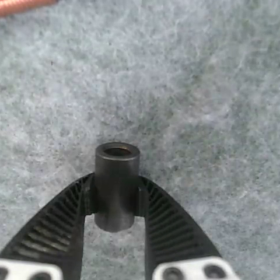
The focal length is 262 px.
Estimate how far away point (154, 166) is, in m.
0.130
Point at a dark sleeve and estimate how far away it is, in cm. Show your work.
Pixel: (115, 175)
Edge pixels: (114, 232), (117, 142)
Size in the image = √((117 - 114)² + (232 - 142)²) = 90 px
Actual size ≈ 4.0 cm
Depth = focal length · actual size / size in the image = 262 · 4.0 / 90 = 11.6 cm
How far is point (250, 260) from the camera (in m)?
0.148
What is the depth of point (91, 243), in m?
0.140
